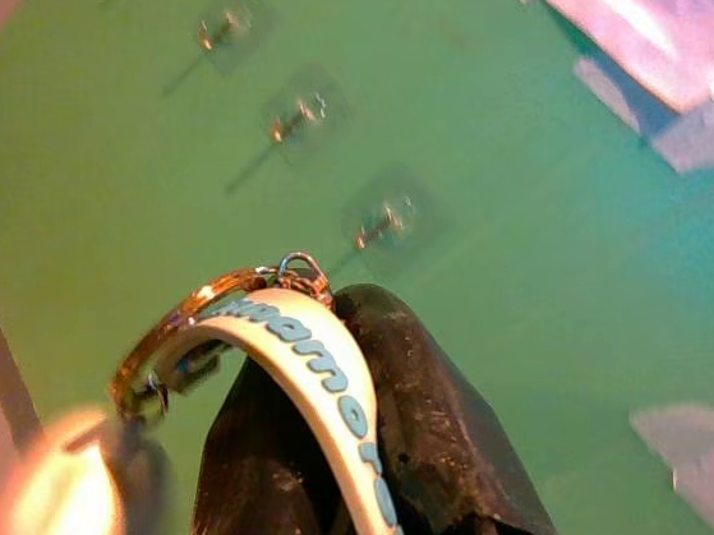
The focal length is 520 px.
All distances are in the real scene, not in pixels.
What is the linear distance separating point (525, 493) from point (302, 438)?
2.5 centimetres

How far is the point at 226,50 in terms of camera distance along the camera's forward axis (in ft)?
1.448

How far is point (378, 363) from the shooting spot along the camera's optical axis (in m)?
0.065

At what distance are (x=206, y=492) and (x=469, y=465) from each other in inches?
1.18

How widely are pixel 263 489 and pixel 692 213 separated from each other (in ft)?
0.926

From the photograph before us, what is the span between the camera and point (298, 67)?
40.0 centimetres

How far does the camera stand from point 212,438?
0.210 feet

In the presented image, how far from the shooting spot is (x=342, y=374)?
0.061m

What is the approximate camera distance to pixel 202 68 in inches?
17.90

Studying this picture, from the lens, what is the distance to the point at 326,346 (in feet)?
0.207

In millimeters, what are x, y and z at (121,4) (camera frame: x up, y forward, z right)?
(282, 541, -252)

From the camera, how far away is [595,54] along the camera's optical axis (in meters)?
0.302

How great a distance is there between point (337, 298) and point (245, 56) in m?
0.407

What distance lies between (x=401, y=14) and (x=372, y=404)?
361 mm

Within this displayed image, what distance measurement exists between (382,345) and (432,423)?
1.2cm

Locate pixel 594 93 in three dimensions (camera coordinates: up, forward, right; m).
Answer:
(0.100, 0.299, 0.136)

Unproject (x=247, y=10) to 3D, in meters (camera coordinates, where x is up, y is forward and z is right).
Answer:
(0.220, 0.435, -0.094)

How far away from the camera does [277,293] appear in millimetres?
70
